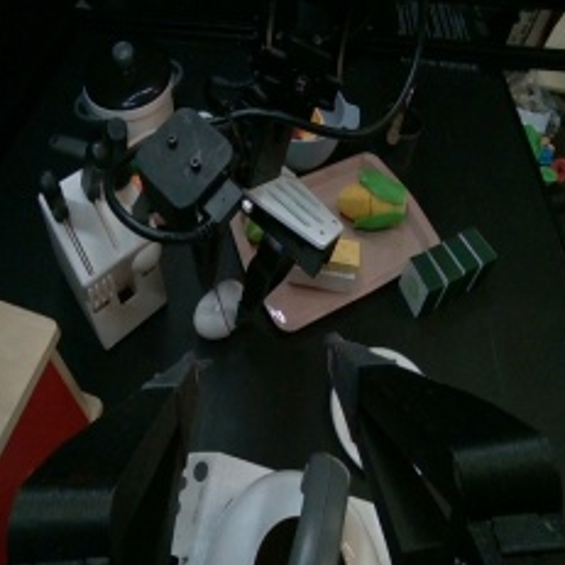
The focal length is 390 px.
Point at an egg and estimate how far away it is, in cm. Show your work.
Location: (218, 311)
Opposite edges: (198, 304), (236, 312)
Apparent size = sqrt((236 - 198)^2 + (312 - 304)^2) = 39 px
Physical size ≈ 3.7 cm
Distance = focal length * physical size / apparent size = 390 * 3.7 / 39 = 37.0 cm
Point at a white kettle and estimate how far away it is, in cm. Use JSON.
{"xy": [275, 546], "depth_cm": 19.9}
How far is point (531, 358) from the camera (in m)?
0.399
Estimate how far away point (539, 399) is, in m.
0.377
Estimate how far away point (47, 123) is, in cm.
56.0
